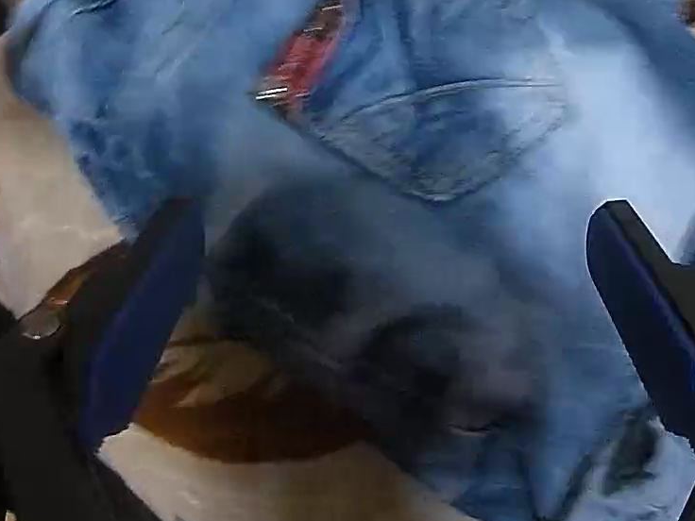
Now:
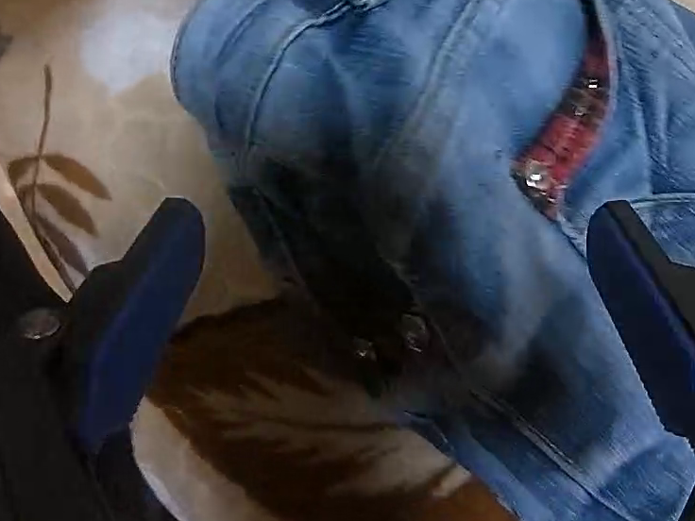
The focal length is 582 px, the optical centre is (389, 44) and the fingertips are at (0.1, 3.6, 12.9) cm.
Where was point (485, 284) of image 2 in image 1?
[223, 184]
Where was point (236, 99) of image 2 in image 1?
[36, 81]
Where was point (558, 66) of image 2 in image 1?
out of view
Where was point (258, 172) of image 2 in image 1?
[75, 137]
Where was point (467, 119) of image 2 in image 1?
[204, 56]
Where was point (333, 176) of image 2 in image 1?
[108, 122]
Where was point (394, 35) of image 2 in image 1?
[141, 4]
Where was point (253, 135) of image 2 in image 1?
[53, 106]
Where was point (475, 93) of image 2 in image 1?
[214, 35]
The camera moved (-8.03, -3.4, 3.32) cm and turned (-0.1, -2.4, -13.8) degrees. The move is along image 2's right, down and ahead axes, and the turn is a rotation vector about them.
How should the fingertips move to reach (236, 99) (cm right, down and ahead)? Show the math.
Same point in image 1: (36, 81)
Lens distortion: too large to triangulate
Estimated depth ≈ 16.3 cm
Right of the camera = (x - centre x) * depth / focal length = (236 - 389) * 16.3 / 582 = -4.3 cm
Down from the camera = (y - centre y) * depth / focal length = (99 - 44) * 16.3 / 582 = 1.5 cm
From the fingertips = (right, down, depth) - fingertips = (-4.3, 1.5, 16.3) - (0.1, 3.6, 12.9) = (-4.4, -2.1, 3.4) cm
Between the fingers? no
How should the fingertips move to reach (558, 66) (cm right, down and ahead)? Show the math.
Same point in image 1: out of view, so can't triangulate
Estimated depth ≈ 19.8 cm
Right of the camera ≈ 5.9 cm
Down from the camera ≈ 0.8 cm
From the fingertips = (right, down, depth) - fingertips = (5.9, 0.8, 19.8) - (0.1, 3.6, 12.9) = (5.8, -2.8, 6.9) cm
Between the fingers? no
